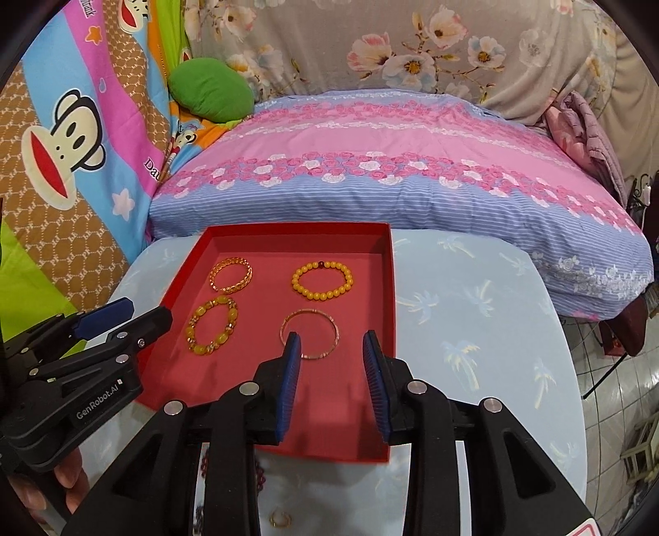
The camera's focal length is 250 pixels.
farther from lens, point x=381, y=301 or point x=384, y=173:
Point x=384, y=173
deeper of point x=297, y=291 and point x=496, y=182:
Point x=496, y=182
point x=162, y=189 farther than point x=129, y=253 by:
9.1cm
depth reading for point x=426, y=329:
24.3cm
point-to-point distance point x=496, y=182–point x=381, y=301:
33.8cm
